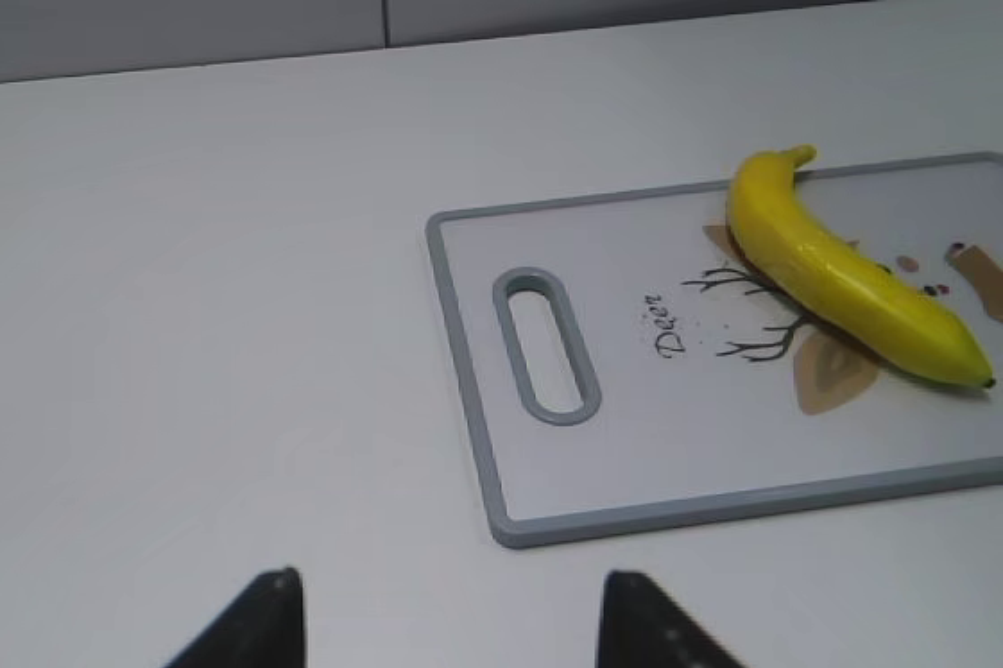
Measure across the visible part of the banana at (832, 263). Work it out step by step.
Actual size: about 15.7 cm
Endpoints: (745, 161), (929, 378)
Size in pixels = sqrt((929 - 745)^2 + (378 - 161)^2) = 285 px
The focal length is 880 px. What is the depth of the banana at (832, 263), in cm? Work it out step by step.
Depth = focal length * actual size / size in pixels = 880 * 15.7 / 285 = 48.5 cm
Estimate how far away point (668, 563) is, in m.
0.379
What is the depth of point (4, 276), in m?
0.503
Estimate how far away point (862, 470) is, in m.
0.401
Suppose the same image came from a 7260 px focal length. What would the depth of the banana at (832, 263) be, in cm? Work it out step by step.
Depth = focal length * actual size / size in pixels = 7260 * 15.7 / 285 = 399.9 cm
